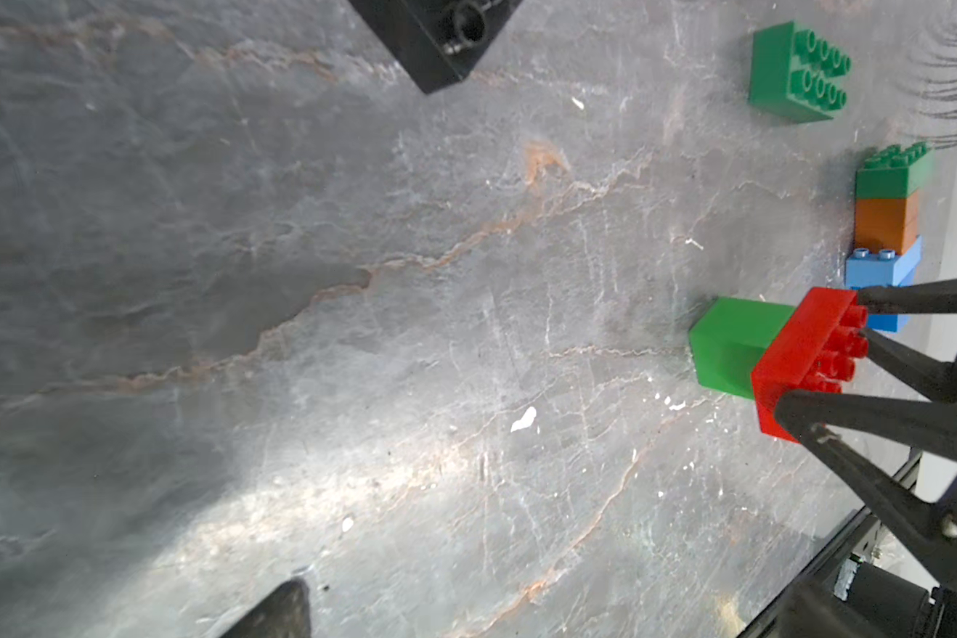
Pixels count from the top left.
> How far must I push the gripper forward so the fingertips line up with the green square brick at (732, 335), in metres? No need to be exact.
To be level with the green square brick at (732, 335), the gripper must still advance 0.13 m.
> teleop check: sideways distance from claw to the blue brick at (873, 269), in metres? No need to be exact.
Lining my fingers up with the blue brick at (873, 269) takes a sideways move of 0.24 m right.
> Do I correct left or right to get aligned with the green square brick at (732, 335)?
With the gripper as reference, the green square brick at (732, 335) sits to the right.
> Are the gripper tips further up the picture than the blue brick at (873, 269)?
No.
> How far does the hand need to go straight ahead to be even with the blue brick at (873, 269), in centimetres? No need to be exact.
The fingertips would come level with the blue brick at (873, 269) after a forward move of 27 cm.
